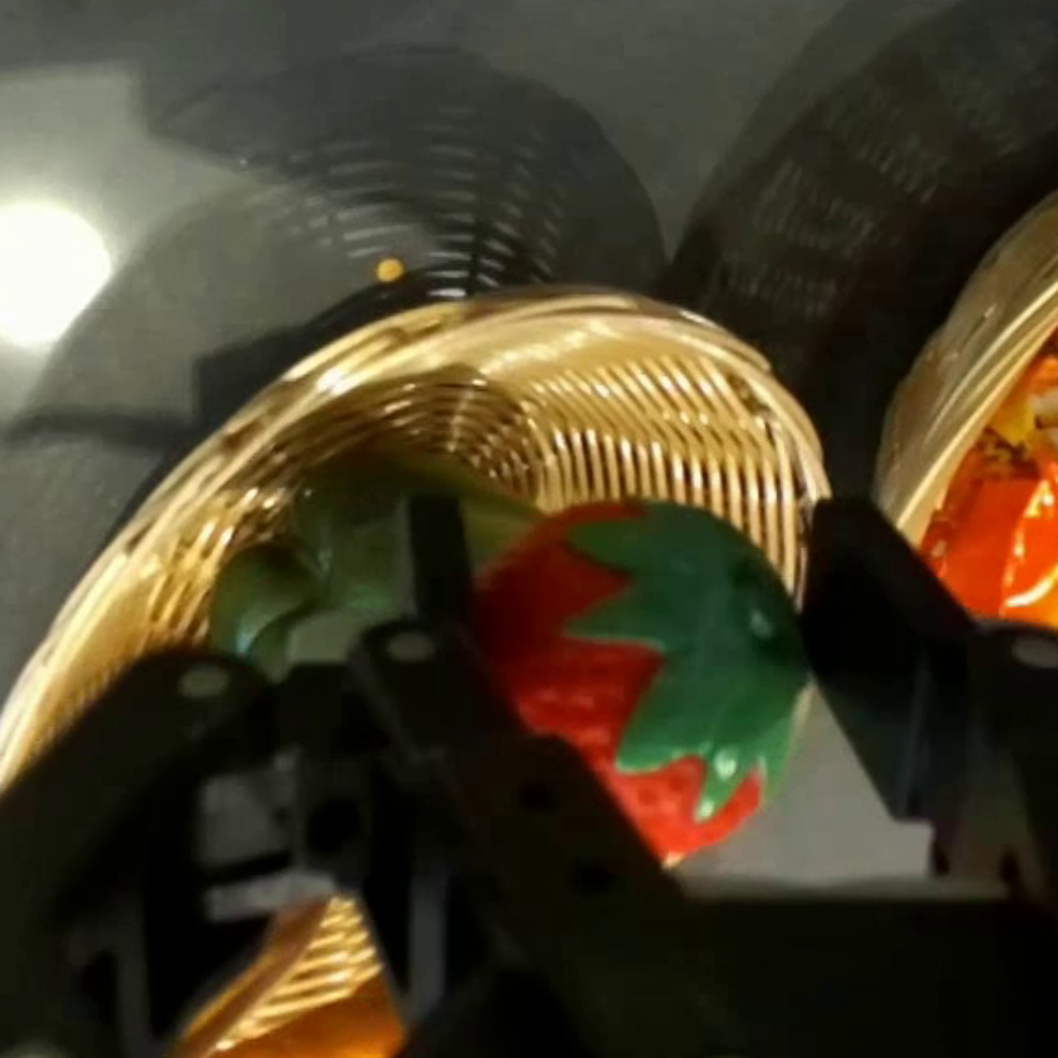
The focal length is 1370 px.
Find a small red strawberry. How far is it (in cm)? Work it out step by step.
Pixel: (636, 617)
Endpoints: (533, 529), (778, 774)
Span in pixels = √((778 − 533)² + (774 − 529)²) = 346 px
True span ≈ 4.0 cm
Distance = focal length × true span ÷ span in pixels = 1370 × 4.0 ÷ 346 = 15.8 cm
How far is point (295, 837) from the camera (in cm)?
11.6
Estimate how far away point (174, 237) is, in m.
0.278
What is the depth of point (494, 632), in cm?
15.4
